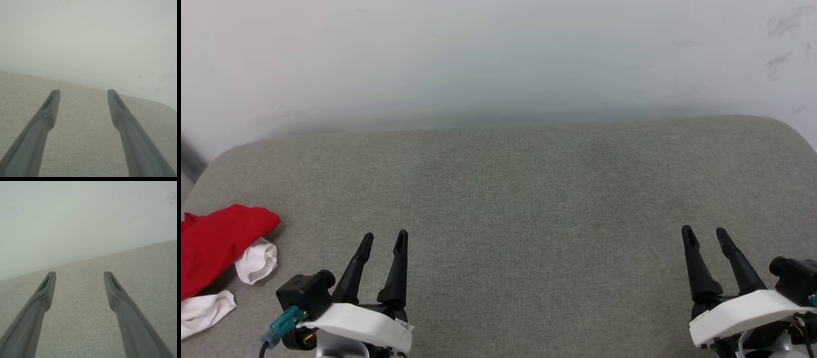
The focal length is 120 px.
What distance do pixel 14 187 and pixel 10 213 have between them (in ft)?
0.40

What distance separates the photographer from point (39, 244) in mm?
648

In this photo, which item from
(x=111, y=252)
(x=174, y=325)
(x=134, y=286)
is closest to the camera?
(x=174, y=325)

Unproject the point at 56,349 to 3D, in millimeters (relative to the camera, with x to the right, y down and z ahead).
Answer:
(-60, 150, 219)

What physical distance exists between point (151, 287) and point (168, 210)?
448 mm

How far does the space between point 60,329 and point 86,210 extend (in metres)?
0.50

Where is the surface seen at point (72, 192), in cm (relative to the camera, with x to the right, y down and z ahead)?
(-7.0, -33.9, 50.9)

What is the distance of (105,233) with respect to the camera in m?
0.60

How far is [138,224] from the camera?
0.58 meters

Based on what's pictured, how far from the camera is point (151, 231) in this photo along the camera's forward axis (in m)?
0.59

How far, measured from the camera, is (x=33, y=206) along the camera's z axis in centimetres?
54.3

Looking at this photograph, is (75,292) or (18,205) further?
(18,205)

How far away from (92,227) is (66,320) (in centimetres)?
46.3

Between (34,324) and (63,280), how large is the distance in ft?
1.09

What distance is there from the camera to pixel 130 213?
21.73 inches

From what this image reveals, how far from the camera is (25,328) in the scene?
0.06 m

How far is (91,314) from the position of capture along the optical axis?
259 millimetres

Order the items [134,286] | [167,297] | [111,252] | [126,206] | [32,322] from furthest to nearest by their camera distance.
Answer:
[111,252]
[126,206]
[134,286]
[167,297]
[32,322]

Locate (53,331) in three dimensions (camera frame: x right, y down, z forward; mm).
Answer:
(-73, 131, 247)

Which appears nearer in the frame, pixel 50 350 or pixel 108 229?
pixel 50 350

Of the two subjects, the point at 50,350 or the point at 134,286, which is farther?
the point at 134,286

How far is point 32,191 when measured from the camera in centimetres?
50.9

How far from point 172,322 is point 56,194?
596 millimetres
